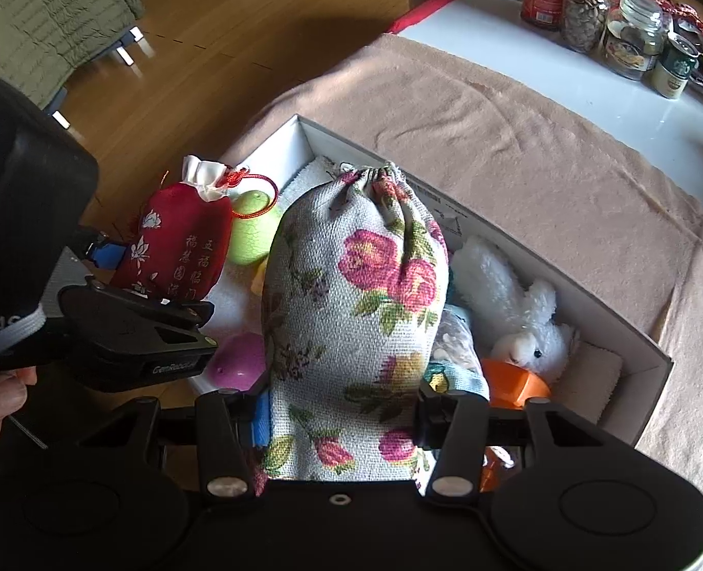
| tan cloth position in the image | 518,147 |
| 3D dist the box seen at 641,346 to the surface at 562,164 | 24.3 centimeters |
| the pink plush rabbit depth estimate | not in frame |
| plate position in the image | no plate in view |
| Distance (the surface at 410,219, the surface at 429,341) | 3.8 centimeters |
